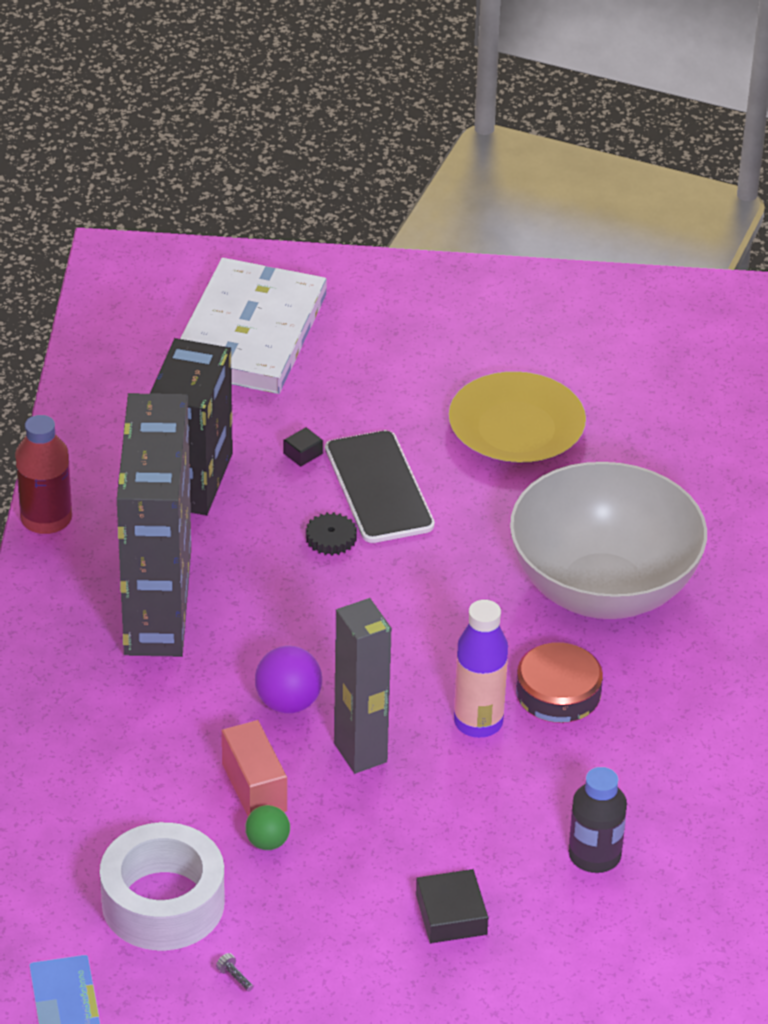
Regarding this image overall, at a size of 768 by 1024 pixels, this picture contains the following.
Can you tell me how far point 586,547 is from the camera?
3433 mm

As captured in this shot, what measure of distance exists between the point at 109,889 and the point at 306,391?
778mm

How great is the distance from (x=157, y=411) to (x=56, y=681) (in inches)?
11.32

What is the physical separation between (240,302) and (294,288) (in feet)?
0.214

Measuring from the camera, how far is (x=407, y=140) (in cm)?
532.1

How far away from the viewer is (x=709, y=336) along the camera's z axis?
3699mm

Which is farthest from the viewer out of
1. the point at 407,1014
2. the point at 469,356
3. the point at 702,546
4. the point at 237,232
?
the point at 237,232

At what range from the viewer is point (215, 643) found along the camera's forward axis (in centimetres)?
332.8

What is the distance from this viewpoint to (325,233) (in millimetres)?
5139

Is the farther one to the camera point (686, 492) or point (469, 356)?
point (469, 356)

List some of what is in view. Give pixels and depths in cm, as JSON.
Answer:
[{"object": "plate", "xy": [517, 416], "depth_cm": 358.6}, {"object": "bottle", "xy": [481, 672], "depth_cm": 317.8}]

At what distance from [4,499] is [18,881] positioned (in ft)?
5.372

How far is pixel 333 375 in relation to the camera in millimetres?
3637

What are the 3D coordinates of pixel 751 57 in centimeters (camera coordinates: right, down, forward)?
(48.2, -59.6, 432.9)

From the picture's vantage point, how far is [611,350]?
12.066ft

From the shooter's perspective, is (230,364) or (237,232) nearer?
(230,364)

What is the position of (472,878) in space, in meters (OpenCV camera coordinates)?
(0.082, 0.341, 3.072)

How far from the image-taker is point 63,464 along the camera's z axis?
3391 millimetres
